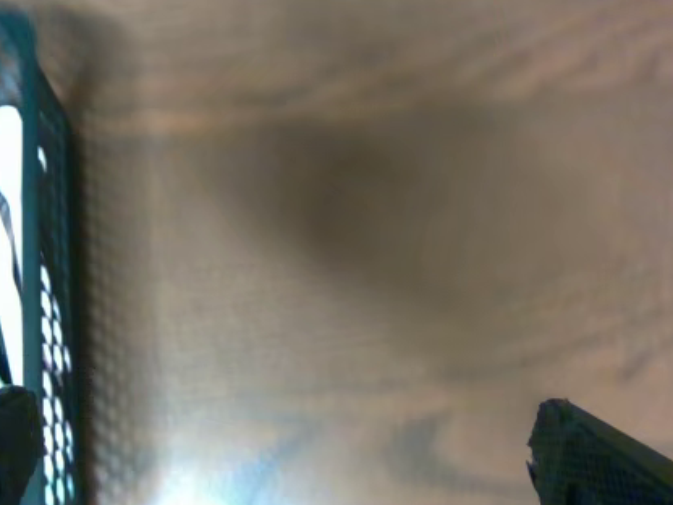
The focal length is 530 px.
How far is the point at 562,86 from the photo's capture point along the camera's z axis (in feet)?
1.13

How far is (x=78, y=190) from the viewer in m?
0.30

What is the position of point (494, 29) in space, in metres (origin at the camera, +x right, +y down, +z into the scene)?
(0.102, -0.145, 0.350)

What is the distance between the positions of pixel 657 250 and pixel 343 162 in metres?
0.19

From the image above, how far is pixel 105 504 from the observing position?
265mm

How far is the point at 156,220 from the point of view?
11.81 inches

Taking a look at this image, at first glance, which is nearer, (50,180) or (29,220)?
(29,220)

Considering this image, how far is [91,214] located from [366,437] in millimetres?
201

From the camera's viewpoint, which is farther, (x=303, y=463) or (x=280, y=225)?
(x=280, y=225)

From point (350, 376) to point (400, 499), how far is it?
68mm

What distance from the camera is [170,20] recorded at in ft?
1.08

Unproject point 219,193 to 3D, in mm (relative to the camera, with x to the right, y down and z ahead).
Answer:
(-70, -35, 307)

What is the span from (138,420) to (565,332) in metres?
0.24

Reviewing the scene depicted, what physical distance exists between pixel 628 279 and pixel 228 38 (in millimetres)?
283

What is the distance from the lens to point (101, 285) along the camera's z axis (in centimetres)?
28.8

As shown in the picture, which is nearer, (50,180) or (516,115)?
(50,180)

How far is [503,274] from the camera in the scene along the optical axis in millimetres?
314

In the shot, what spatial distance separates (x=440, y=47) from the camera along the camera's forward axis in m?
0.34

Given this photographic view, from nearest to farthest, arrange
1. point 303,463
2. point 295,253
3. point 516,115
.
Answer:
point 303,463 < point 295,253 < point 516,115

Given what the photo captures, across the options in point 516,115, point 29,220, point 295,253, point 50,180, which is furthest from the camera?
point 516,115

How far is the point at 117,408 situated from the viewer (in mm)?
276

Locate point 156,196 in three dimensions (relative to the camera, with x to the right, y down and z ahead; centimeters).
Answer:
(-10.8, -3.3, 30.3)

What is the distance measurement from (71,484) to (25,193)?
145 mm
